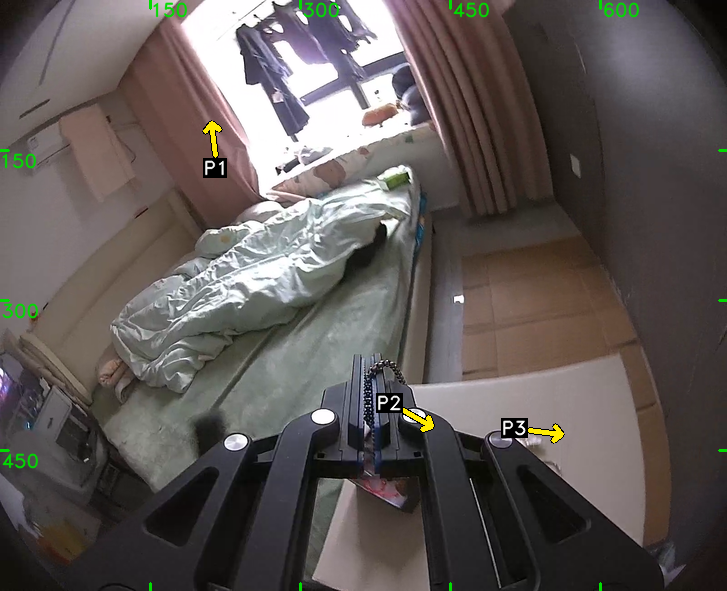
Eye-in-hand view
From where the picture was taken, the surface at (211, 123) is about one hundred forty-six centimetres away.
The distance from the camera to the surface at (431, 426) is seven centimetres.
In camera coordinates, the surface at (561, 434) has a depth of twenty-seven centimetres.
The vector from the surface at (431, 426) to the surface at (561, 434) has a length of thirty-six centimetres.
